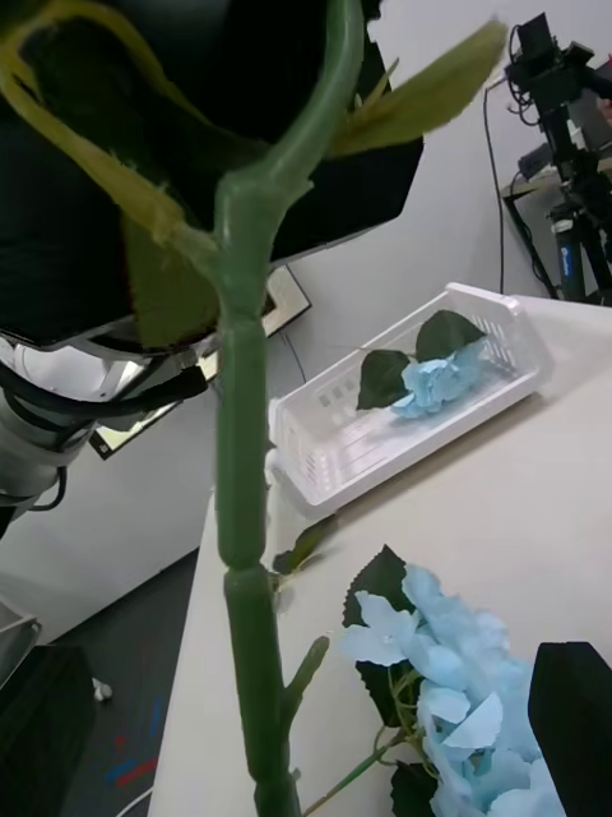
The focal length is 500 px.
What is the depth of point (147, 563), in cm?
274.9
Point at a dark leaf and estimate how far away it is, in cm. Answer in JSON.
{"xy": [445, 333], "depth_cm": 70.2}
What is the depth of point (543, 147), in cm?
197.9
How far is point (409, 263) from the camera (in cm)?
229.2
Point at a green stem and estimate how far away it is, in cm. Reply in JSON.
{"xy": [398, 738], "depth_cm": 29.1}
